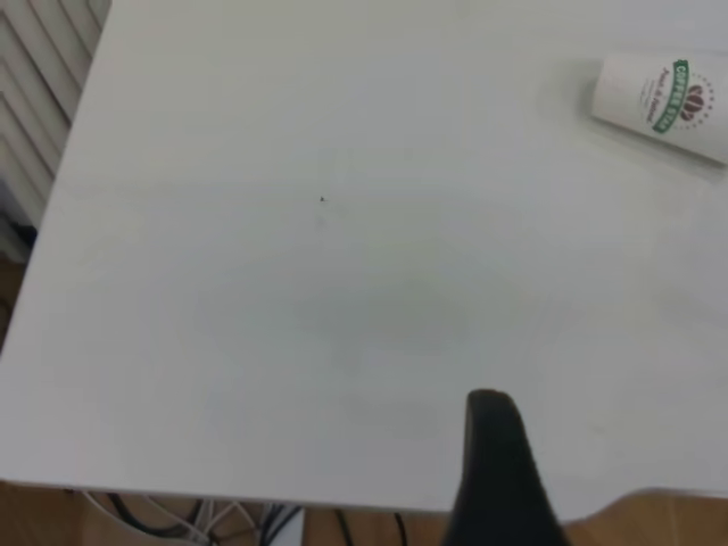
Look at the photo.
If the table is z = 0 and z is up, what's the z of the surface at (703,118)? ~5.3 centimeters
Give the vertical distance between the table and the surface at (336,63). ~0.0 centimeters
